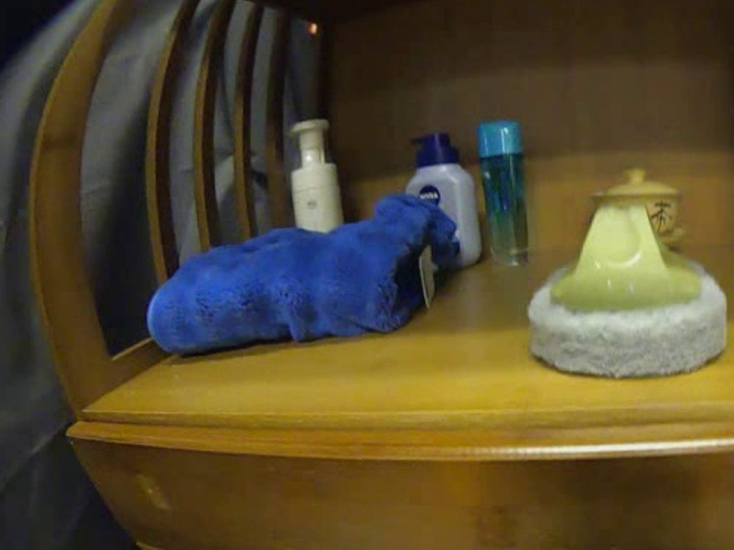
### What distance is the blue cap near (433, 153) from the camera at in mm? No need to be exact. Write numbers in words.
Four hundred twenty-seven millimetres

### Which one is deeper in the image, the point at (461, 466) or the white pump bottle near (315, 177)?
The white pump bottle near (315, 177)

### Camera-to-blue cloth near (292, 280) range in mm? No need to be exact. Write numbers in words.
Two hundred fifty-three millimetres

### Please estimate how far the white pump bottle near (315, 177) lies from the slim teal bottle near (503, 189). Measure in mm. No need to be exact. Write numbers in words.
One hundred seventy-eight millimetres

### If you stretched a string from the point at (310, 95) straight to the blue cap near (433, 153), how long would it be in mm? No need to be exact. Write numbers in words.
One hundred ninety-four millimetres

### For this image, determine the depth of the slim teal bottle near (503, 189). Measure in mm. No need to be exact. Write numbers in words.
Four hundred one millimetres

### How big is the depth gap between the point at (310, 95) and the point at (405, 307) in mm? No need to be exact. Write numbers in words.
Two hundred fifty-three millimetres

